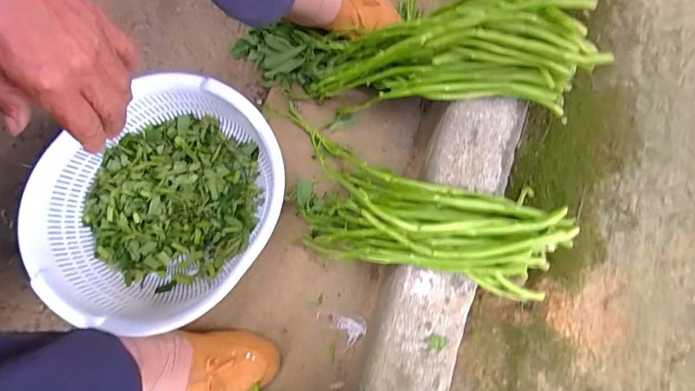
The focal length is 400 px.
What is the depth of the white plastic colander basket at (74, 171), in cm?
54.2
